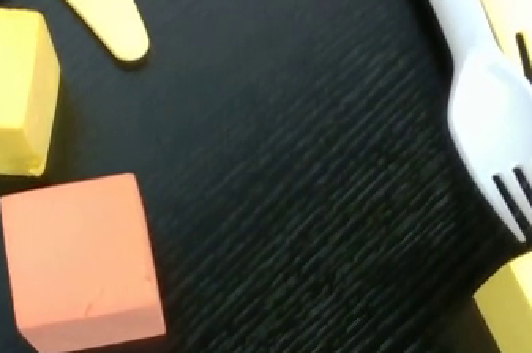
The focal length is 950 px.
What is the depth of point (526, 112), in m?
0.271
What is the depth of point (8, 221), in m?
0.238
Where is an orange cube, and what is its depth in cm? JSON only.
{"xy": [76, 238], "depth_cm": 23.5}
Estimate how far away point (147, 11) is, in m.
0.295
